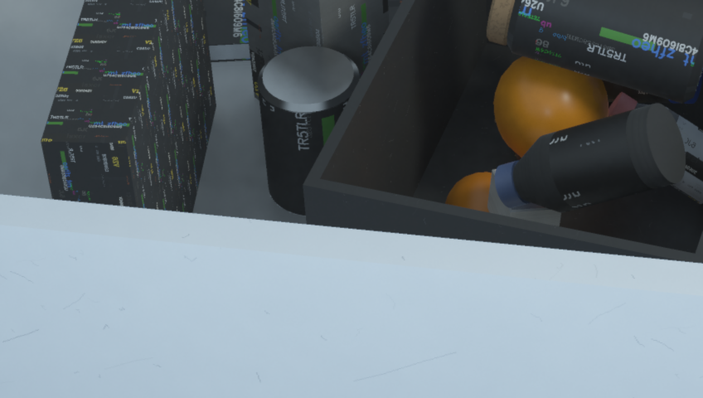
Q1. is the box at <133, 106> further away than 81 cm from cam
Reply YES or NO.
A1. YES.

Q2. So is the bottle at <596, 162> further from the camera than 200 cm, would you say? Reply YES or NO.
A2. NO.

Q3. How far off is the can at <300, 115> from whoever took this picture?
A3. 151 cm.

Q4. From pixel <593, 237>, how far is pixel <695, 26>?
A4. 20 cm.

